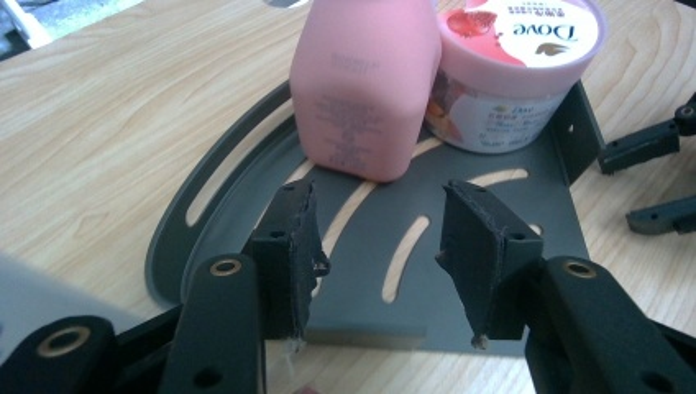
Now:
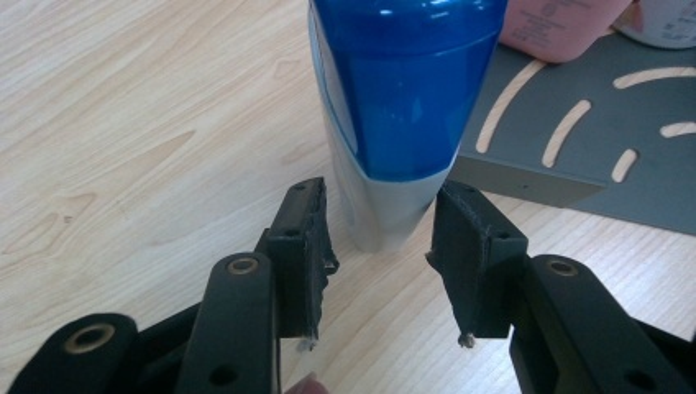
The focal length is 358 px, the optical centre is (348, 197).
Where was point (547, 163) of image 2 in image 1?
[388, 296]
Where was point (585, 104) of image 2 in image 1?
[423, 220]
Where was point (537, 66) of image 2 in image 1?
[370, 186]
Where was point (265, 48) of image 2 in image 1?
[69, 204]
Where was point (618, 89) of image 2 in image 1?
hidden
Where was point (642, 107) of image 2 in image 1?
hidden
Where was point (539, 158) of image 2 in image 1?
[378, 292]
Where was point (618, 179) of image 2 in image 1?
hidden
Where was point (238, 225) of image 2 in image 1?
out of view
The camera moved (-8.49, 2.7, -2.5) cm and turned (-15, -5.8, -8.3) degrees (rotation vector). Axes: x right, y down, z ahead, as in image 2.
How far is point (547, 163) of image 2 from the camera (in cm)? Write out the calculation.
Same point in image 1: (388, 296)
Lens distortion: small
Without the rotation = (388, 296) rotated by (15, 5.8, 8.3) degrees = (415, 208)
Parallax in x = 415 - 547 = -132 px
Pixels from centre = 415 - 348 = 67 px
Depth = (focal length · move right - pixels from centre · move ahead) / parallax = (358 · (-8.49) - 67 · (-2.5)) / (-132) = (-3039.42 - (-167.5)) / (-132) = -2871.92 / (-132) = 21.8 cm
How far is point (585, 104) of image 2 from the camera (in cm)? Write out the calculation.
Same point in image 1: (423, 220)
Lens distortion: small
Without the rotation = (423, 220) rotated by (15, 5.8, 8.3) degrees = (466, 139)
Parallax in x = 466 - 585 = -119 px
Pixels from centre = 466 - 348 = 118 px
Depth = (focal length · move right - pixels from centre · move ahead) / parallax = (358 · (-8.49) - 118 · (-2.5)) / (-119) = (-3039.42 - (-295)) / (-119) = -2744.42 / (-119) = 23.1 cm
